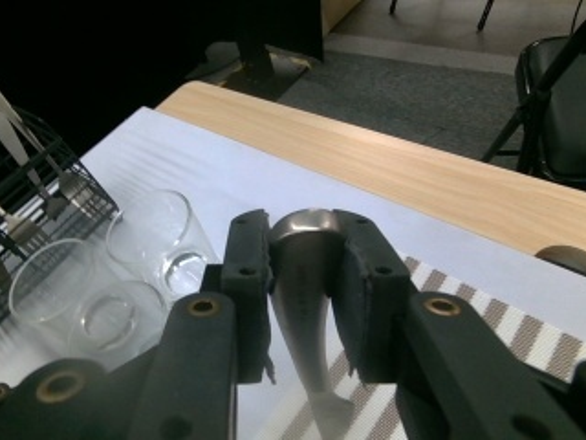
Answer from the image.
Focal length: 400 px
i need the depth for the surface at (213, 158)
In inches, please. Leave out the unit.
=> 18.4
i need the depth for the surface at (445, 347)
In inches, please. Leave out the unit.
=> 2.5
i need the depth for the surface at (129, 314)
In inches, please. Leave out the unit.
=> 12.1
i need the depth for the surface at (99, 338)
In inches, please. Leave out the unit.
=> 12.1
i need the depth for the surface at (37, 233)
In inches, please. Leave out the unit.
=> 13.8
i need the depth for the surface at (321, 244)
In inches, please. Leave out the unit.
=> 4.0
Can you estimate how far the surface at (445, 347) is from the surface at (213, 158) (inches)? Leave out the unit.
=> 17.0
